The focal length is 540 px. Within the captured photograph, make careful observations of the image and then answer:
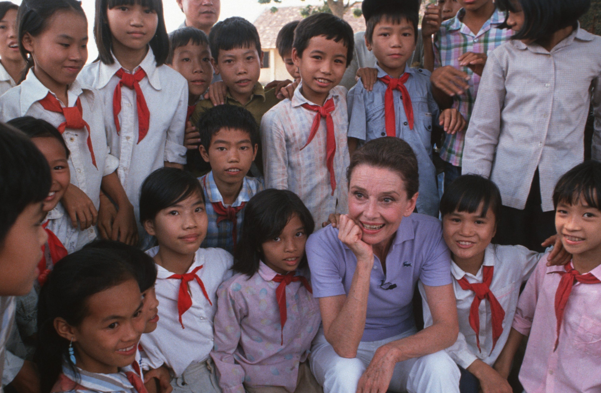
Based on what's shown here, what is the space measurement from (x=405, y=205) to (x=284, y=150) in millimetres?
1126

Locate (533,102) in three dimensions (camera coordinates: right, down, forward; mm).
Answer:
(1253, -503, 2840)

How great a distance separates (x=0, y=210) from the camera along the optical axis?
141 cm

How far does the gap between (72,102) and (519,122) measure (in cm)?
241

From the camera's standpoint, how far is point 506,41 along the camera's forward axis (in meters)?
3.08

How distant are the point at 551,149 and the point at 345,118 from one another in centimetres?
128

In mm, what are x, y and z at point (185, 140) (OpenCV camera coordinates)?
(-755, -369, 3625)

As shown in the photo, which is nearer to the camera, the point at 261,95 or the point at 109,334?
the point at 109,334

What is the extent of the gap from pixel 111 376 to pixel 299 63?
7.32 feet

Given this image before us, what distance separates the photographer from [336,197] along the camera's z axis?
3.52 m

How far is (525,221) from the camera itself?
3076 mm

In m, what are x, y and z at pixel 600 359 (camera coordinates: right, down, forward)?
(1.37, 0.74, 2.34)

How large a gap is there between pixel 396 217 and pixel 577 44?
1.44 meters

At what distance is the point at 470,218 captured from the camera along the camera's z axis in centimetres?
258

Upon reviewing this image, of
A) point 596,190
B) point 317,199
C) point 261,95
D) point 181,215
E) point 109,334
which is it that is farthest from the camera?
point 261,95

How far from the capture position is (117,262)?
2.01 meters

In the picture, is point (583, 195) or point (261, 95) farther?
point (261, 95)

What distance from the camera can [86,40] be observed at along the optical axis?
291 cm

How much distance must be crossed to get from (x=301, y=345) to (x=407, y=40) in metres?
1.97

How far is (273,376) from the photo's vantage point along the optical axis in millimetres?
2822

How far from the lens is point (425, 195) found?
3468 millimetres

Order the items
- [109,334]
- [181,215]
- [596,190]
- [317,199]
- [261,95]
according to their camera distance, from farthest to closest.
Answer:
[261,95] > [317,199] > [181,215] > [596,190] > [109,334]

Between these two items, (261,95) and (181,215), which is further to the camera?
(261,95)
